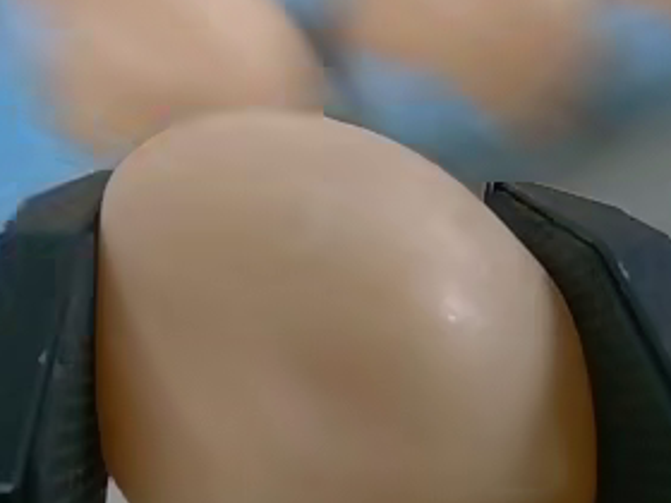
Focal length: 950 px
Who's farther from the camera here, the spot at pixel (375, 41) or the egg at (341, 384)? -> Looks like the spot at pixel (375, 41).
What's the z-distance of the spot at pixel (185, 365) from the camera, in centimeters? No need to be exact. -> 7 centimeters, roughly.
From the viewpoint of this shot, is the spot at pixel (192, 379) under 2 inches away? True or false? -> False.
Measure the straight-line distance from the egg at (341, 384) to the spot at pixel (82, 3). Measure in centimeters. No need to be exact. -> I get 11 centimeters.
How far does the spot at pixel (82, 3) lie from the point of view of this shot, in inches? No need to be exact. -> Estimated at 6 inches.
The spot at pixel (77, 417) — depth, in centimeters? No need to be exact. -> The spot at pixel (77, 417) sits about 7 centimeters away.
